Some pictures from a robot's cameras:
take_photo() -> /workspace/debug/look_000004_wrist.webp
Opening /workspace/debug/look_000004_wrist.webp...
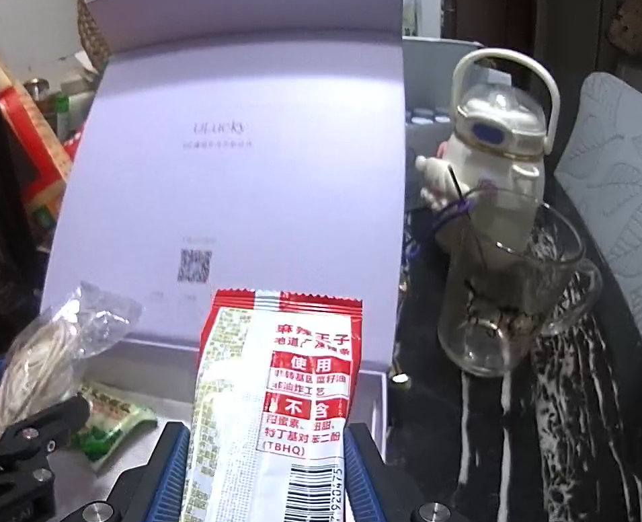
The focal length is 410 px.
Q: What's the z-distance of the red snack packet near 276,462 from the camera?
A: It's roughly 10.7 centimetres from the lens.
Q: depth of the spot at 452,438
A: I'd estimate 23.5 centimetres.
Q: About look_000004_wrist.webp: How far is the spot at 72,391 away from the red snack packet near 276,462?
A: 12.4 centimetres or so.
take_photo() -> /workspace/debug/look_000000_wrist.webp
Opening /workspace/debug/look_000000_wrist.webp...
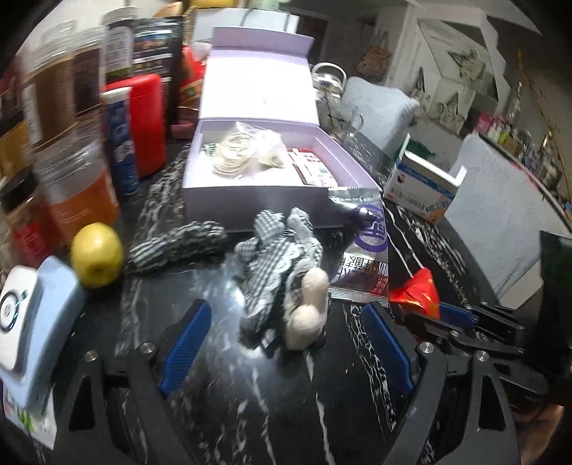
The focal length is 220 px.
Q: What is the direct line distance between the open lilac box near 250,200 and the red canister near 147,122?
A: Best guess: 19.9 centimetres.
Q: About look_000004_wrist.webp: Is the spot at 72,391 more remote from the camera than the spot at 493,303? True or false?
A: false
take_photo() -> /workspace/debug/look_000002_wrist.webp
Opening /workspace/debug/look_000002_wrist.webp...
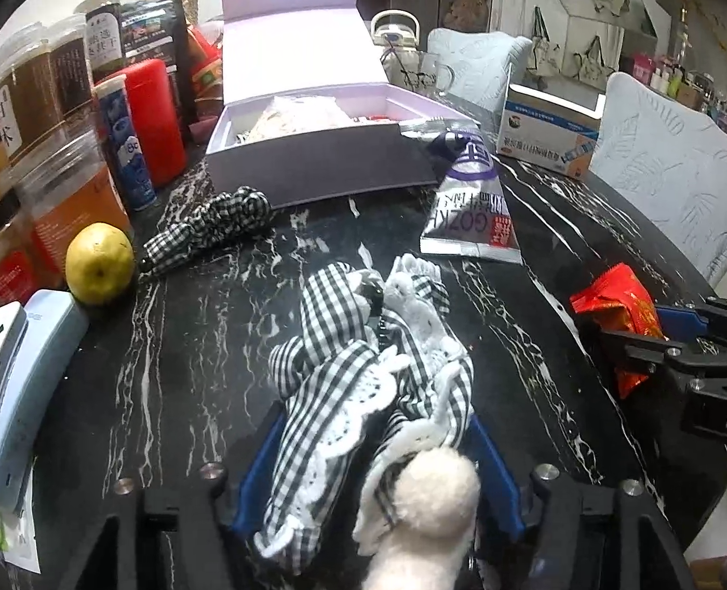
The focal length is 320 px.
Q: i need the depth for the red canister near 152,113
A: The red canister near 152,113 sits about 24.1 centimetres away.
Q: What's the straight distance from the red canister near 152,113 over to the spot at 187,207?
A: Around 12.9 centimetres, point to point.
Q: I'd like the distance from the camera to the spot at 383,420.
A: That's 8.3 centimetres.
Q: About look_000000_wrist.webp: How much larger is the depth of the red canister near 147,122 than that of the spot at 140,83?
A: Roughly 4.6 centimetres.
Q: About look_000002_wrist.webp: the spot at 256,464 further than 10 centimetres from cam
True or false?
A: false
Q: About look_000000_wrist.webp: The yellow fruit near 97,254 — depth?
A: 12.7 centimetres from the camera.
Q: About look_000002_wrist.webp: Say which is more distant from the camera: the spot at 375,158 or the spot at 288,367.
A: Looks like the spot at 375,158.
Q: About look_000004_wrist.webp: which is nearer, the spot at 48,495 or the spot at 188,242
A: The closer one is the spot at 48,495.
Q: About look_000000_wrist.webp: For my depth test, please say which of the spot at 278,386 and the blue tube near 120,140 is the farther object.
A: The blue tube near 120,140 is more distant.
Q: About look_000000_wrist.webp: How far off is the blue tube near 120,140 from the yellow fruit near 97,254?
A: They're about 15.1 centimetres apart.
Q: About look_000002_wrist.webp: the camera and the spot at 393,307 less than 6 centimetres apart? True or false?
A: false
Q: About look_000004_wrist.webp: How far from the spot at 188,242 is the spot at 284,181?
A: Straight line: 6.4 centimetres.
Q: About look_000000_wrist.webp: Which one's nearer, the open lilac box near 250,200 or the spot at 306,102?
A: That would be the open lilac box near 250,200.
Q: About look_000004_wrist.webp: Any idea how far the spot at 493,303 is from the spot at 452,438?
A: It's about 8.7 centimetres.
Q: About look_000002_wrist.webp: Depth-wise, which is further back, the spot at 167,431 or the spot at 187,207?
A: The spot at 187,207 is further away.
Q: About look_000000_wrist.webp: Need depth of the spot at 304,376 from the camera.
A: 14.3 centimetres or so.
